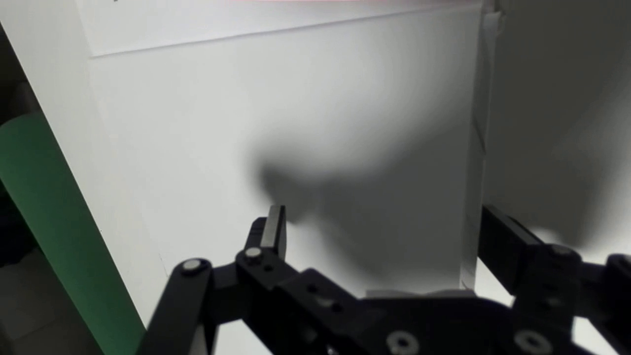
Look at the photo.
depth of the spot at pixel (403, 75): 11.8 cm
depth reading for the spot at pixel (542, 179): 13.6 cm
the spot at pixel (598, 187) camera depth: 12.7 cm
the spot at pixel (411, 137)–the spot at pixel (403, 75) distance: 2.3 cm
depth at the spot at pixel (522, 161): 13.7 cm
